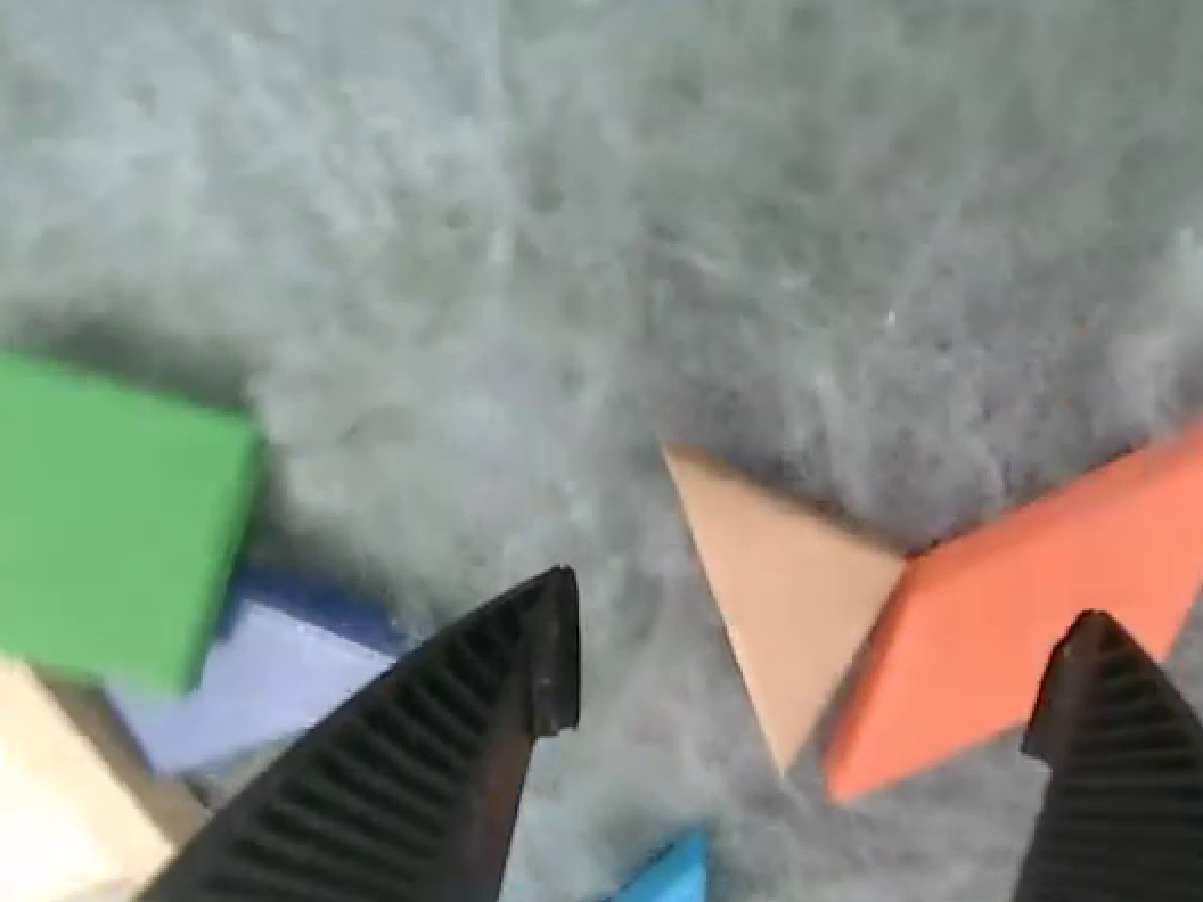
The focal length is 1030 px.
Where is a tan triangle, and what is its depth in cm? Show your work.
Location: (803, 581)
Endpoints: (721, 610), (893, 549)
Apparent size = √((893 - 721)² + (610 - 549)²) = 182 px
Physical size ≈ 2.5 cm
Depth = focal length · physical size / apparent size = 1030 · 2.5 / 182 = 14.1 cm
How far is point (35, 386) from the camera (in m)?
0.126
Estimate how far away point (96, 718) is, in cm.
15.3
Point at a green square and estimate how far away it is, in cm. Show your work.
Location: (83, 506)
Endpoints: (40, 665), (118, 383)
Apparent size = √((118 - 40)² + (665 - 383)²) = 293 px
Physical size ≈ 3.6 cm
Depth = focal length · physical size / apparent size = 1030 · 3.6 / 293 = 12.7 cm
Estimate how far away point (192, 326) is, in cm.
13.6
